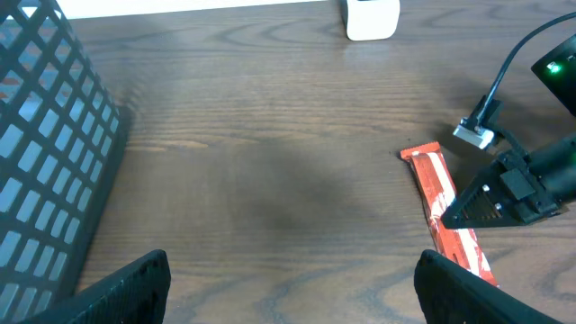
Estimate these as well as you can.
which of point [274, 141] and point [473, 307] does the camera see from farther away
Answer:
The more distant is point [274, 141].
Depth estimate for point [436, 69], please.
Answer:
48.8 cm, roughly.
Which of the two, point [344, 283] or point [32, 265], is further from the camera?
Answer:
Looks like point [344, 283].
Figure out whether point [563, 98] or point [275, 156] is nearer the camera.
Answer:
Point [563, 98], I think.
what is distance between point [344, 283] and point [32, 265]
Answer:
I get 29.8 cm.
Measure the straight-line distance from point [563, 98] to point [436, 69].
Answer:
Straight line: 24.9 cm.
